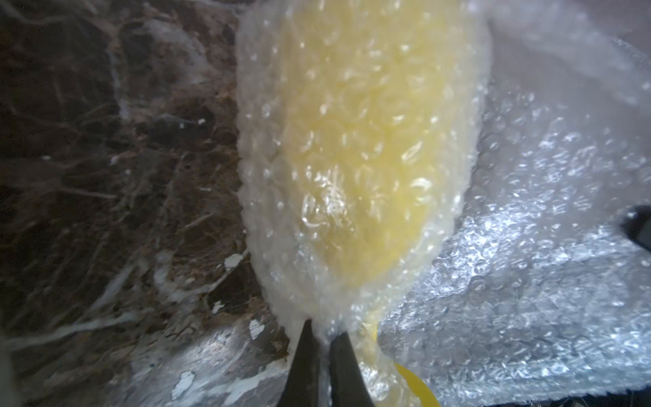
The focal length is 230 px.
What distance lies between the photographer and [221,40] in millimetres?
121

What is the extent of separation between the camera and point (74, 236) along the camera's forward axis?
0.304 ft

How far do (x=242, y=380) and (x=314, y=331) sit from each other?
7.5 centimetres

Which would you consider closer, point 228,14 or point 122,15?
point 122,15

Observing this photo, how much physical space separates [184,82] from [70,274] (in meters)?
0.092

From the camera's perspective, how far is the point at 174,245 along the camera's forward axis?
11.0 centimetres

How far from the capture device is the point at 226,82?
12.2 centimetres

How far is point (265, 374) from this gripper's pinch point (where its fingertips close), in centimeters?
6.6

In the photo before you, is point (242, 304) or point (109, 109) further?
point (242, 304)

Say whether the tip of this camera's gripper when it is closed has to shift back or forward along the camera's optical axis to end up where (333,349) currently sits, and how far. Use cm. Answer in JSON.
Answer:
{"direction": "back", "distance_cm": 1.8}

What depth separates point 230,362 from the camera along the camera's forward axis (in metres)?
0.123

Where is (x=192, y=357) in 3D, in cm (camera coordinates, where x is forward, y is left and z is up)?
(11.4, 6.5, -7.2)

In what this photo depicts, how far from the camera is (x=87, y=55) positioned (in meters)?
0.095

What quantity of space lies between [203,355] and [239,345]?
17mm

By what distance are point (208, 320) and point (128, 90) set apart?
0.109 metres

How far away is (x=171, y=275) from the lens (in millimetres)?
109

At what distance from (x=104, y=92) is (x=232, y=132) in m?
0.052

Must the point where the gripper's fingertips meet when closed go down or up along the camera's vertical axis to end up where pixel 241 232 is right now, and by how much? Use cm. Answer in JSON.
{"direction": "up", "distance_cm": 3.5}

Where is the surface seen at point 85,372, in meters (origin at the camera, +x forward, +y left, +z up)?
(0.094, 0.099, -0.066)

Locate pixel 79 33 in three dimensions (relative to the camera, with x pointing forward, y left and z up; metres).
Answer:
(0.094, 0.100, 0.065)

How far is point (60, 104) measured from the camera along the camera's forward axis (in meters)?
0.091

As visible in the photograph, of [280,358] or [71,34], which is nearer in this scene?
[71,34]

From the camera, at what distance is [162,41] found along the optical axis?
0.108m

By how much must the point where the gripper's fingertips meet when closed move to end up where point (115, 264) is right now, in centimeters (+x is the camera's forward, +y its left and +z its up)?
(0.4, 9.0, 2.6)

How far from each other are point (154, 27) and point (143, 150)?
0.054 meters
